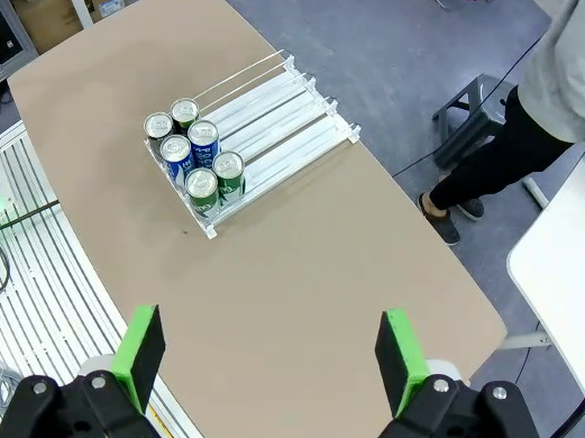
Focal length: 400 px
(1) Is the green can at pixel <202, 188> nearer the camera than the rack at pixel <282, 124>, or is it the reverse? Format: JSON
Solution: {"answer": "green can"}
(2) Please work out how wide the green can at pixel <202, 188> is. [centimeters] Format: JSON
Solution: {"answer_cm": 4.7}
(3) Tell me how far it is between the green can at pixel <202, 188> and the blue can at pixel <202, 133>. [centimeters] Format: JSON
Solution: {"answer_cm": 9.9}
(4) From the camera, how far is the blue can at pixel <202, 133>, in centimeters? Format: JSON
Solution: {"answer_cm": 67.0}
